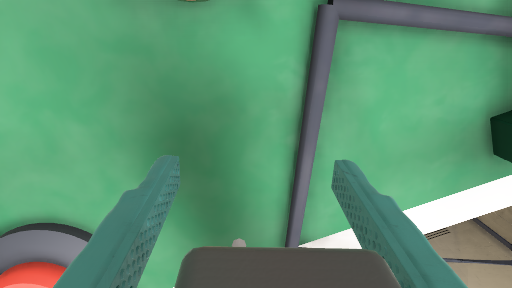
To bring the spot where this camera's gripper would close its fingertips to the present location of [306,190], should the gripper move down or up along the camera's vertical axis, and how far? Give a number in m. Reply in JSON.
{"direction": "down", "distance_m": 0.027}

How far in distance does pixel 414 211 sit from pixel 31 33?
0.39 metres

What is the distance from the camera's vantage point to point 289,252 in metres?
0.05

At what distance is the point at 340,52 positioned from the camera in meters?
0.27

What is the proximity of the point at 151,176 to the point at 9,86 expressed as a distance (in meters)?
0.20

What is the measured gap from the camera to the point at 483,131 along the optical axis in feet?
0.98

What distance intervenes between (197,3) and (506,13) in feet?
0.84

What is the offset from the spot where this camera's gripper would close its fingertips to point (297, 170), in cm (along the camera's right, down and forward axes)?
(3.7, 0.9, 11.7)

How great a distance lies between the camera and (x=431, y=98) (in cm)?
28.5

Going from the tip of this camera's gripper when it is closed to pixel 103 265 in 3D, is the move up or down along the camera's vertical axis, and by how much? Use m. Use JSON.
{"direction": "down", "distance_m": 0.019}

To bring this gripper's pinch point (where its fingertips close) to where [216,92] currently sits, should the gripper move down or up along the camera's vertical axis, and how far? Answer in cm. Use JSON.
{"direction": "up", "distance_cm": 5.9}

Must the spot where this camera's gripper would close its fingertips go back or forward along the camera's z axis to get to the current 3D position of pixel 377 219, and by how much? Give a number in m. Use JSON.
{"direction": "back", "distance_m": 0.053}

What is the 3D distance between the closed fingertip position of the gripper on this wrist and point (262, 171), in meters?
0.13

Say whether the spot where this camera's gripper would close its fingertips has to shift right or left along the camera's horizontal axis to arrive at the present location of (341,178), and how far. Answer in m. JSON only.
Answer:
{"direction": "right", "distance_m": 0.040}

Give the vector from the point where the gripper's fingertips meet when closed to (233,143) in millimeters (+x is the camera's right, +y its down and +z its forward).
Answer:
(-21, -15, 118)

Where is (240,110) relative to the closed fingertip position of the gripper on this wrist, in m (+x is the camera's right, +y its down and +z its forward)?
(-0.014, -0.044, 0.109)

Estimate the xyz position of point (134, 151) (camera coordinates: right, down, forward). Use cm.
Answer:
(-10.8, 0.7, 28.3)

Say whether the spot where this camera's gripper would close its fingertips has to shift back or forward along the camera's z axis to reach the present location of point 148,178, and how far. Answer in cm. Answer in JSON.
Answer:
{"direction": "back", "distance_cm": 3.0}

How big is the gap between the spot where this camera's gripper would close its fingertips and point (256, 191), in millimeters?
139

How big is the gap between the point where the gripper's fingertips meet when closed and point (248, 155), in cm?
12.3
